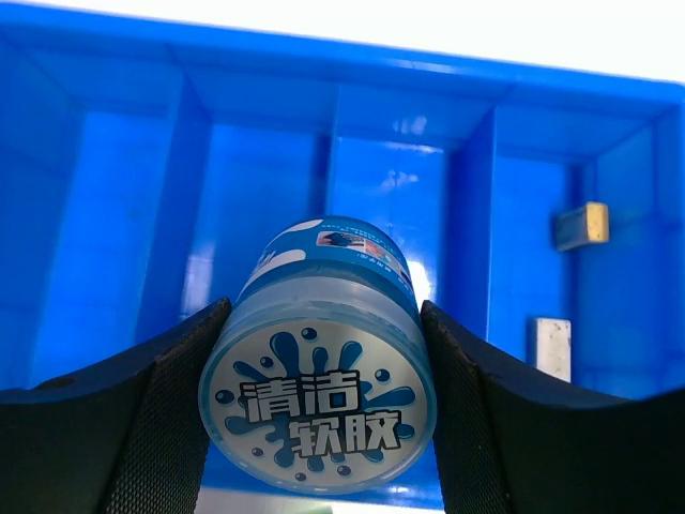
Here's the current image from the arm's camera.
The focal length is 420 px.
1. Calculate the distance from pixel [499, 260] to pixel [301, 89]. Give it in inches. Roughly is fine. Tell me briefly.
Measured in 3D, the distance from pixel [499, 260] to pixel [301, 89] is 6 inches.
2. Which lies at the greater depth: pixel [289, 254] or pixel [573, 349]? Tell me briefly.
Given pixel [289, 254] and pixel [573, 349], the farther one from the lens is pixel [573, 349].
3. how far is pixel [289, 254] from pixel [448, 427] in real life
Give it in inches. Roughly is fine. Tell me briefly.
A string stretched from pixel [448, 427] to pixel [289, 254] would measure 3 inches.
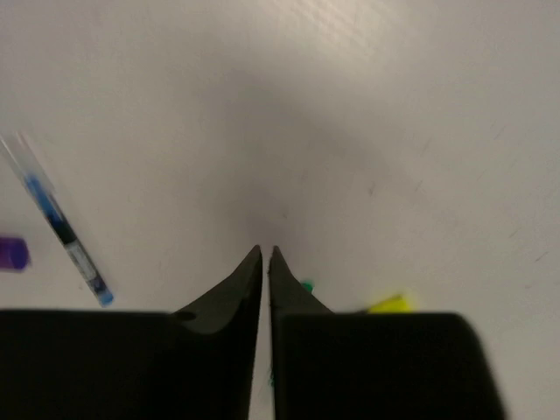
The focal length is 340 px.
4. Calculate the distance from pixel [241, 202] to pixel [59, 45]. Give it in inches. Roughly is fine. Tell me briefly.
Measured in 3D, the distance from pixel [241, 202] to pixel [59, 45] is 6 inches.
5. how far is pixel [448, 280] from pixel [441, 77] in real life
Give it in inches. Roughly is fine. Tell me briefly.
A string stretched from pixel [441, 77] to pixel [448, 280] would measure 6 inches.
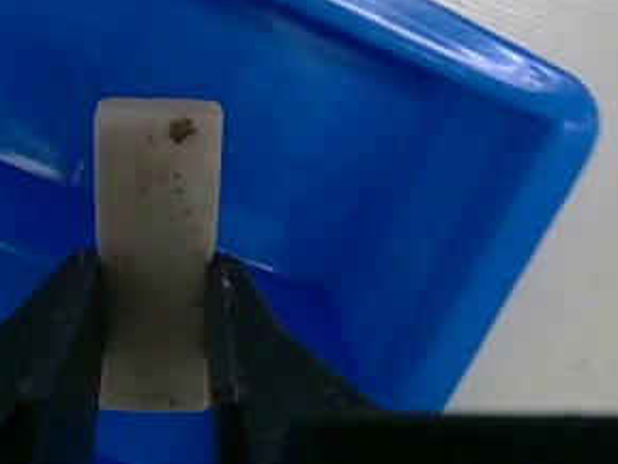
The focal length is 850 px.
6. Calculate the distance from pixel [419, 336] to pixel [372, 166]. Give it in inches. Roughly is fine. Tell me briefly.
Measured in 3D, the distance from pixel [419, 336] to pixel [372, 166] is 3 inches.
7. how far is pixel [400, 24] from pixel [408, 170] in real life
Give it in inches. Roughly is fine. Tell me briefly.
A string stretched from pixel [408, 170] to pixel [400, 24] would measure 3 inches.
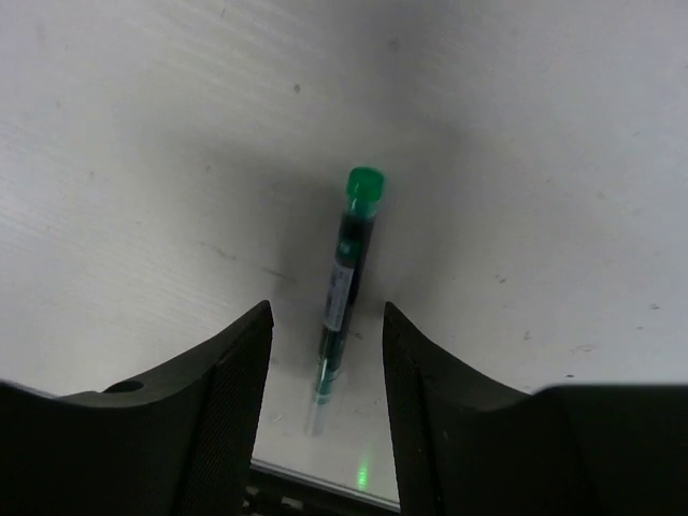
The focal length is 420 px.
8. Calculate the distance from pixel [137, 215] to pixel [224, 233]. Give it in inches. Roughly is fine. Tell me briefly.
Measured in 3D, the distance from pixel [137, 215] to pixel [224, 233] is 1 inch.
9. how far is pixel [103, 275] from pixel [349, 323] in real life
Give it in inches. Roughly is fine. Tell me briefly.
A string stretched from pixel [349, 323] to pixel [103, 275] would measure 4 inches.
